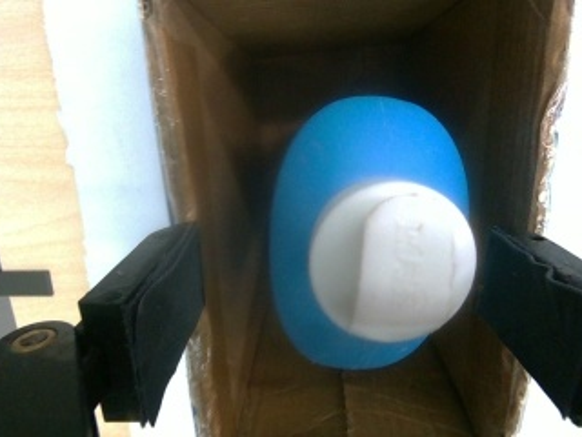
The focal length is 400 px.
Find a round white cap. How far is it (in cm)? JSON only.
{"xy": [391, 263], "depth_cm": 6.8}
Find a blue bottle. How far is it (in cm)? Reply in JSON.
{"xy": [368, 226], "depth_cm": 6.7}
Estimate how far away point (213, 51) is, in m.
0.141
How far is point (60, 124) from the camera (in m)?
0.276
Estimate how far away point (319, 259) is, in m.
0.075
